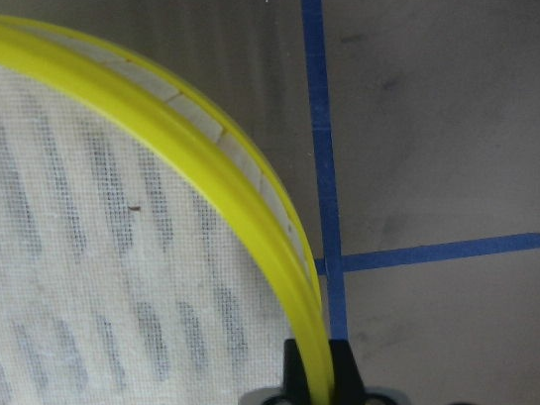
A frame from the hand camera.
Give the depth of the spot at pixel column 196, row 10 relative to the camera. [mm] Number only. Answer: 222
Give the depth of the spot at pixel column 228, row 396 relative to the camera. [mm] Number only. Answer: 174
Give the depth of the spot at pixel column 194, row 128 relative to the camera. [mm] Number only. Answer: 110
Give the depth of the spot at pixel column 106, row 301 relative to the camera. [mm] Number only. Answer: 155
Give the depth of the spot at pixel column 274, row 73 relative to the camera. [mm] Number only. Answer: 231
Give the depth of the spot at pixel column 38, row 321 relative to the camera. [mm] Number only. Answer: 159
